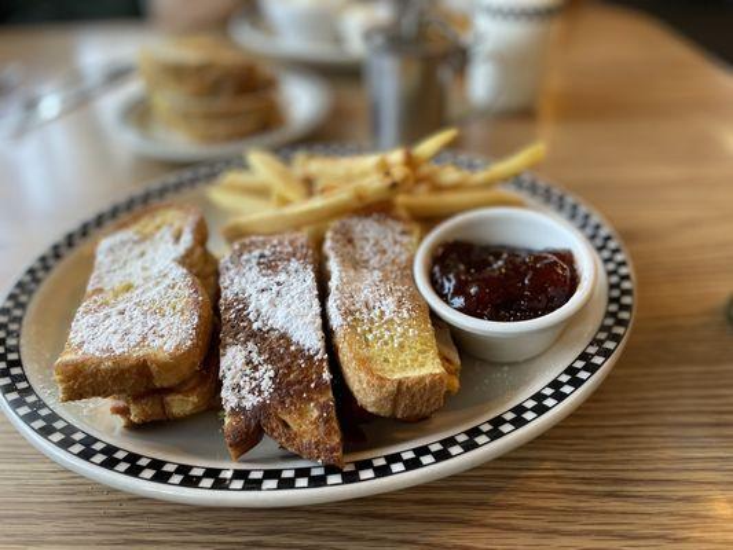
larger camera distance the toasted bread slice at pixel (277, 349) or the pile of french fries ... The pile of french fries.
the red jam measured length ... 5.9 centimetres.
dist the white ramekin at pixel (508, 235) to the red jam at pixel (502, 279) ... 4.8 centimetres.
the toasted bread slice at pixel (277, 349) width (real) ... 3.8 centimetres.
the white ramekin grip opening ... 7.2 centimetres.
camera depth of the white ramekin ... 45.4 centimetres.
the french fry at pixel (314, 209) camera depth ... 44.6 centimetres.
